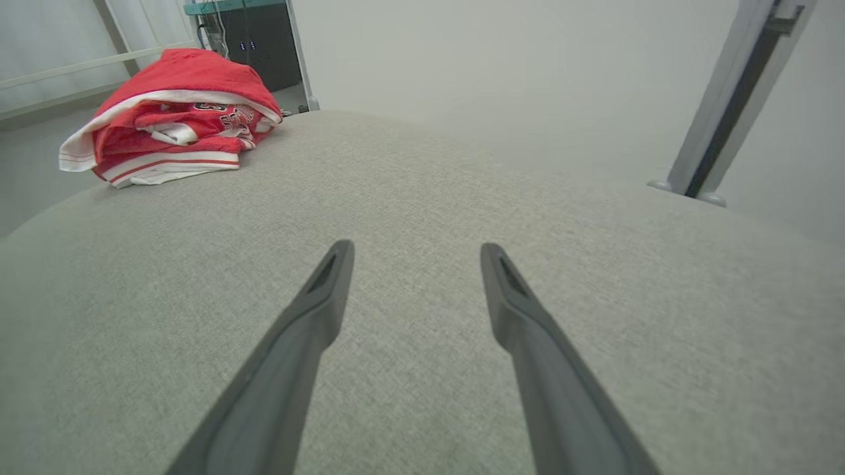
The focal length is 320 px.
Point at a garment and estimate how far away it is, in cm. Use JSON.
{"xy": [171, 115], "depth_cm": 32.4}
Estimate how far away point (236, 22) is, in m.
1.543
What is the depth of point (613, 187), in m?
0.292
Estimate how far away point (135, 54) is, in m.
1.990
